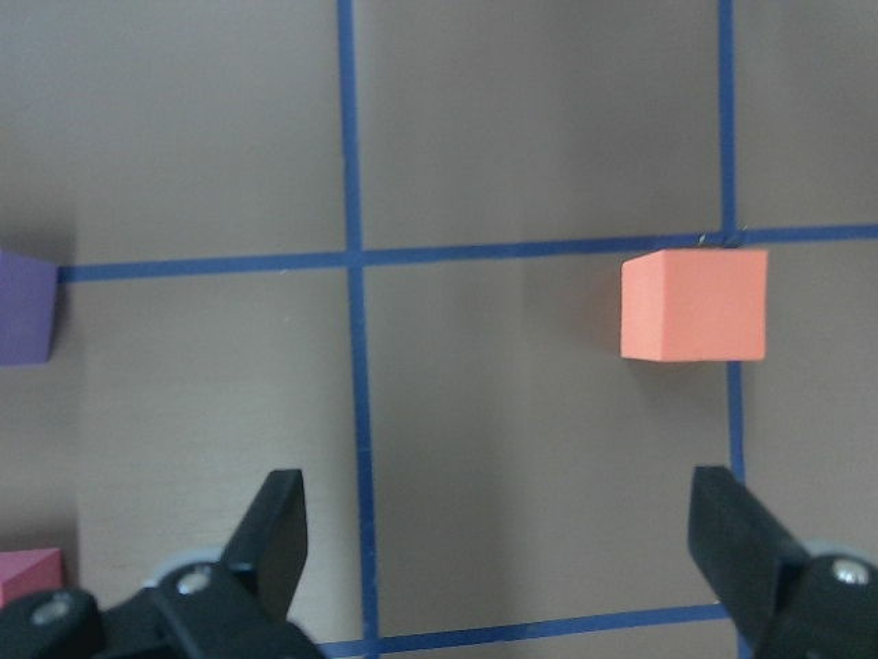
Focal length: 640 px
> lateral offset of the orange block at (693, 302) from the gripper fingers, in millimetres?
right by 118
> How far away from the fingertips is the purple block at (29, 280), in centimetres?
32.0
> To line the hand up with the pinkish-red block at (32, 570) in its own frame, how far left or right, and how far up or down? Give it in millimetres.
left by 247, down by 134
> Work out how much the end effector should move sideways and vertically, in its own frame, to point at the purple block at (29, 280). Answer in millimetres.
left by 249, up by 23
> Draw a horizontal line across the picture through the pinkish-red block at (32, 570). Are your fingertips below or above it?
above
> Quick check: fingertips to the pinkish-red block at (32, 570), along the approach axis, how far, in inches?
6.5
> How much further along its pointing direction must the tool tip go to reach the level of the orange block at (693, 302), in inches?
8.0
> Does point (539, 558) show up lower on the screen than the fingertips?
yes
